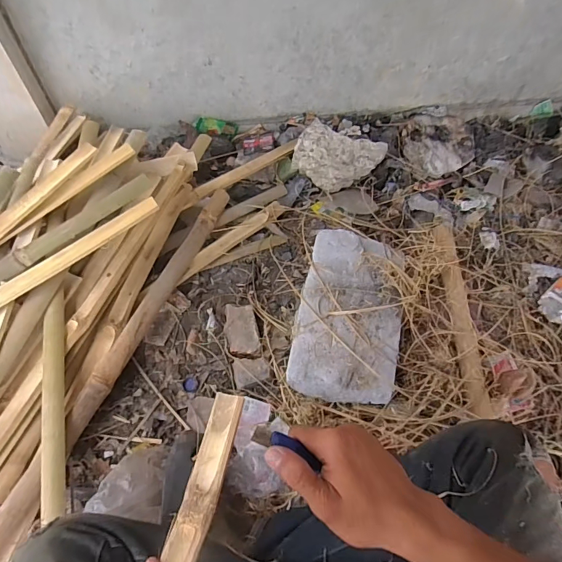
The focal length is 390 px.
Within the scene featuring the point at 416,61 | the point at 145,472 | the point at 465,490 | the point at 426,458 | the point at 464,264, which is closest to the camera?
the point at 465,490

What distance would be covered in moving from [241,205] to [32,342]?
544 mm

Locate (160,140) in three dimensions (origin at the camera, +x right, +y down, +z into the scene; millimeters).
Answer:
(-340, -397, 1113)

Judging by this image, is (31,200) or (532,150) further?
(532,150)

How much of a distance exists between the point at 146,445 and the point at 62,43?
89.3 cm

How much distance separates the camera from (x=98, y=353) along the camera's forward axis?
0.748 metres

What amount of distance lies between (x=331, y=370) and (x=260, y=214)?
0.441 m

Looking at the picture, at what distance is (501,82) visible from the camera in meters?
1.119

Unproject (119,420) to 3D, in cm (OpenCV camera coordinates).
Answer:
(-30.3, 26.1, 73.9)

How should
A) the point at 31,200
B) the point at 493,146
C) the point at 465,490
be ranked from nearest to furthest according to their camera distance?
the point at 465,490, the point at 31,200, the point at 493,146

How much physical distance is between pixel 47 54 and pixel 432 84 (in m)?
0.972

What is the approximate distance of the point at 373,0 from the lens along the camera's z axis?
0.906m

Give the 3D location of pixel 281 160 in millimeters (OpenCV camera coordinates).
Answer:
(1, -327, 1071)

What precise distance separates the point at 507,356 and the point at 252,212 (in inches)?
25.58

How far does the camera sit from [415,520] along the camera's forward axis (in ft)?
1.035

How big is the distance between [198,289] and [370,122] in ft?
2.282

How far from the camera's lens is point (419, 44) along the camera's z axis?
3.299ft

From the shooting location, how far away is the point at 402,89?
109.6cm

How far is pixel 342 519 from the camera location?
12.40 inches

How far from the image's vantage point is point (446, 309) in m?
0.783

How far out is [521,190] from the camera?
3.455 feet

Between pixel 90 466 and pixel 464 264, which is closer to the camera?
pixel 90 466

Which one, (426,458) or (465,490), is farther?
(426,458)
